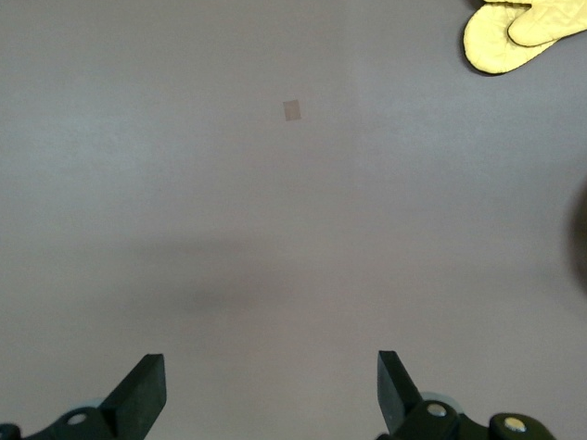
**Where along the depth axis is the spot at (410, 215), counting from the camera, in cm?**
Looks like 56.5 cm.

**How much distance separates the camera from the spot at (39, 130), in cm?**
It's 59.0 cm away.

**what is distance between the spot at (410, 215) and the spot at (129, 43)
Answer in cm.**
Somewhere around 51.7 cm.

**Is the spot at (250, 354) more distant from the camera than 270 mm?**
yes

